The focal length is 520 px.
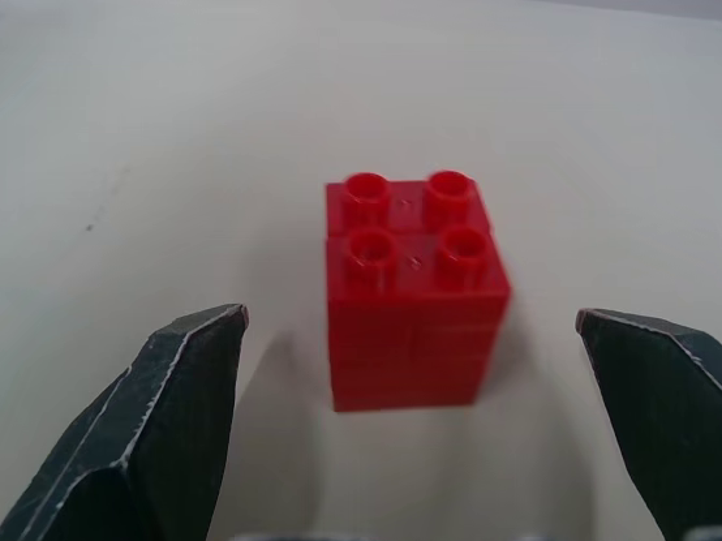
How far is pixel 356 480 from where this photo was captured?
0.098m

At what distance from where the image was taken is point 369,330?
9.3 cm

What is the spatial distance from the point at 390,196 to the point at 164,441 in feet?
0.200

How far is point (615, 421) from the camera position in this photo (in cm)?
8.7

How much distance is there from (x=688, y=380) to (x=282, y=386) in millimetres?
76

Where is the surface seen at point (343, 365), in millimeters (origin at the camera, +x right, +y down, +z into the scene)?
(-3, 18, 100)

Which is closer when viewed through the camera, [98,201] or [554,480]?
[554,480]

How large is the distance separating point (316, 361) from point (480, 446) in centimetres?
3.9

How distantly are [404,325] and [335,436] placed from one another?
0.029 m

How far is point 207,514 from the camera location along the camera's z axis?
0.074 meters

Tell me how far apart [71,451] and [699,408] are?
0.253 ft

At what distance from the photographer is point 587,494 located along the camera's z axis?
9.5 centimetres

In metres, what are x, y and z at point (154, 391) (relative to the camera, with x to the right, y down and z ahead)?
(-0.025, 0.015, 0.064)

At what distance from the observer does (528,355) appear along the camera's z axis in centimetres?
11.5

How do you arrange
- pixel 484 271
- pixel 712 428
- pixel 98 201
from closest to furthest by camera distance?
pixel 712 428 < pixel 484 271 < pixel 98 201

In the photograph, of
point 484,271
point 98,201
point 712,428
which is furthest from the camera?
point 98,201

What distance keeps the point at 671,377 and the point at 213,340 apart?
68 mm

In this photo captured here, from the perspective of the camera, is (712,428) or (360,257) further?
(360,257)

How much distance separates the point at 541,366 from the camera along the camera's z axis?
0.371ft

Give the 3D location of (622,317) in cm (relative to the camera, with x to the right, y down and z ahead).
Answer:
(4.5, 0.8, 8.7)

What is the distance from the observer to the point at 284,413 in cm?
10.8

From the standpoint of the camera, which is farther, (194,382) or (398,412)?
(398,412)

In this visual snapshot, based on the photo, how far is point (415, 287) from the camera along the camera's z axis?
0.292 ft
